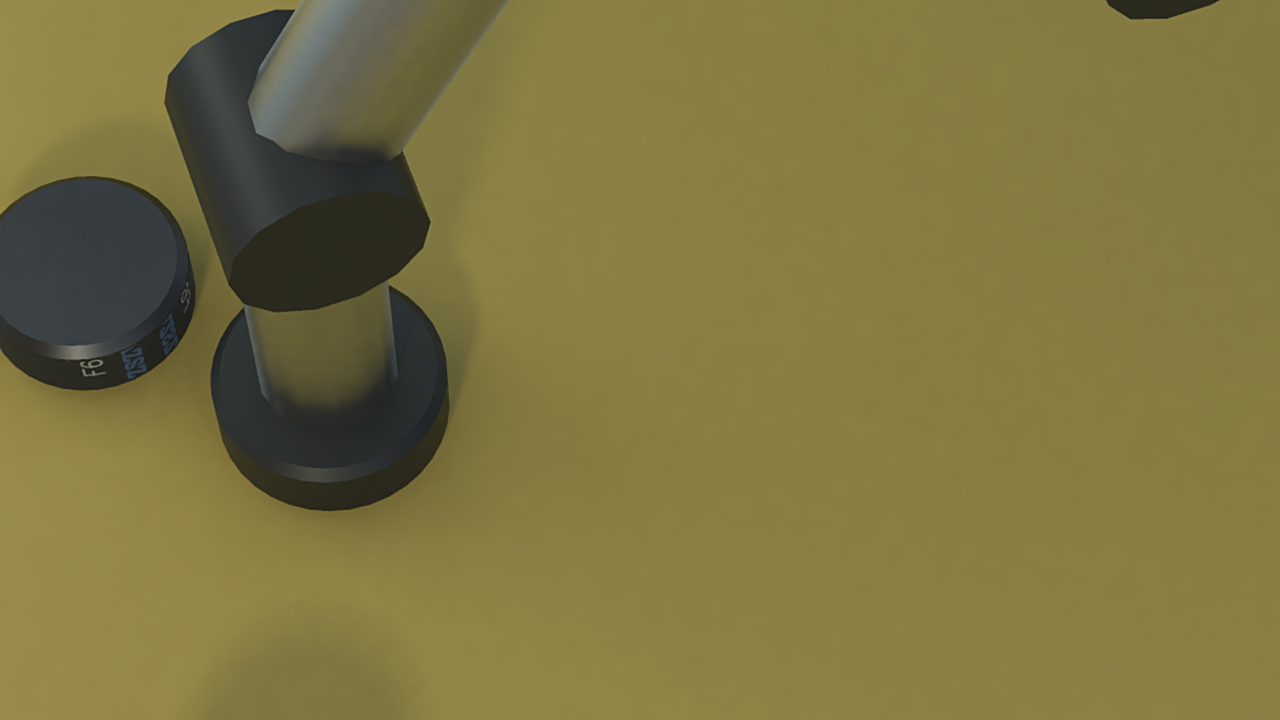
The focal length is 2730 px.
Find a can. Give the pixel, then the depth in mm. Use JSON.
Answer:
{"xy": [92, 283], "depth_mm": 1092}

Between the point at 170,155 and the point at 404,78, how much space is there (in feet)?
1.04

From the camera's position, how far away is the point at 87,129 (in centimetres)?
116.7

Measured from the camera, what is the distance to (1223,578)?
1086 millimetres

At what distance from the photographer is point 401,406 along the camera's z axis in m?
1.07

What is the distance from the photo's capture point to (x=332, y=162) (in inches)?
35.38

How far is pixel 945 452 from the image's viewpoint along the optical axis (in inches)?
43.62

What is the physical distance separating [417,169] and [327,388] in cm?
16.2

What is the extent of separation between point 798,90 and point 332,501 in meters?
0.28

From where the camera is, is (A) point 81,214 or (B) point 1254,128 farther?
(B) point 1254,128

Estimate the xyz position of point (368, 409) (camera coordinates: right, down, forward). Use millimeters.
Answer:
(-105, 19, 1061)

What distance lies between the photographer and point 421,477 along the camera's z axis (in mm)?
1096

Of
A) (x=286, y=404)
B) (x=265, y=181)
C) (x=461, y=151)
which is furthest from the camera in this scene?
(x=461, y=151)

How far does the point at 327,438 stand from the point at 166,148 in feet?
0.58

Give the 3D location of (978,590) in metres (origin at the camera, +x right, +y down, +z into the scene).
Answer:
(0.134, 0.091, 1.080)

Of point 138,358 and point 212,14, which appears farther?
point 212,14

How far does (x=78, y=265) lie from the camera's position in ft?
3.60

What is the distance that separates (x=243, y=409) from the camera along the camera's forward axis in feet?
3.50
